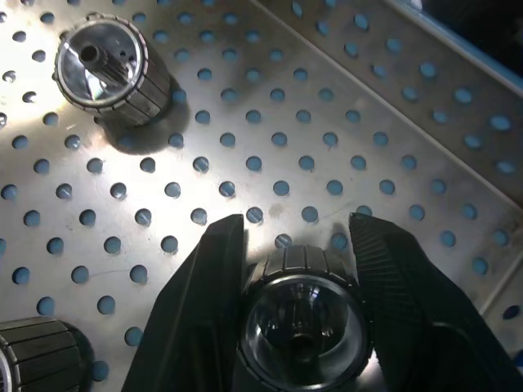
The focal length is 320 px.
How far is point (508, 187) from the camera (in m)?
0.124
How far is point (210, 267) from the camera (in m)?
0.076
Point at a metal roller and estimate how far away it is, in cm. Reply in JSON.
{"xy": [109, 73], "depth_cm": 10.9}
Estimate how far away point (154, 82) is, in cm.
11.6
